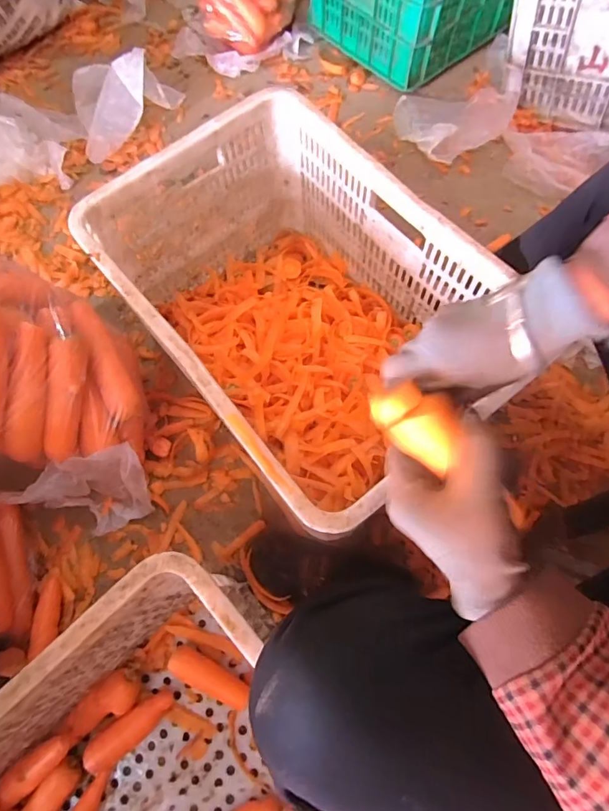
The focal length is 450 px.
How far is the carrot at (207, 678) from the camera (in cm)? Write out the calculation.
Edges: (170, 656), (248, 700)
Real size ≈ 11.8 cm
Apparent size = √((248 - 170)² + (700 - 656)²) = 90 px
Depth = focal length · real size / apparent size = 450 · 11.8 / 90 = 59.0 cm
